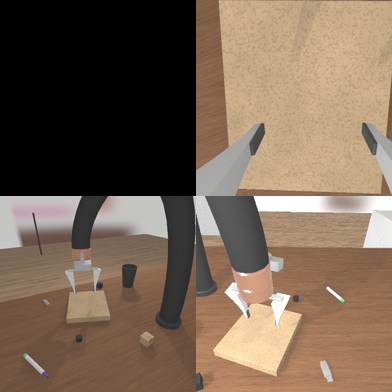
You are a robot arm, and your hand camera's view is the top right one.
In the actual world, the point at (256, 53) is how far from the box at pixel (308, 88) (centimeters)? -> Around 6.0 cm
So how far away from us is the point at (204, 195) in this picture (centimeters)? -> Around 6.9 cm
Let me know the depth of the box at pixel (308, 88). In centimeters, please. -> Around 16.8 cm
